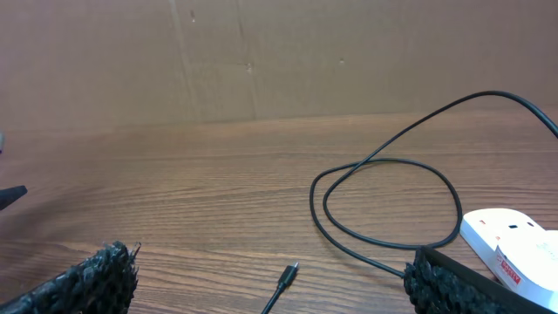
Distance the end effector must still advance to draw even with the white adapter? A rough figure will do. Write numbers in words. twelve centimetres
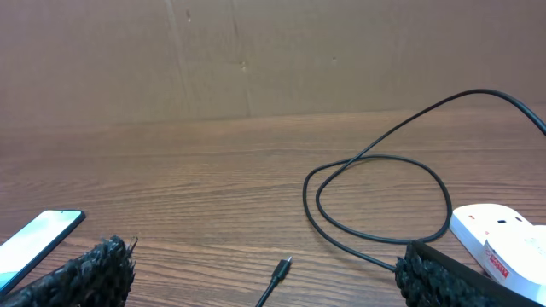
Distance the end effector must still advance to draw even with the white adapter at [503, 241]? A rough figure will do. Write numbers in words. eleven centimetres
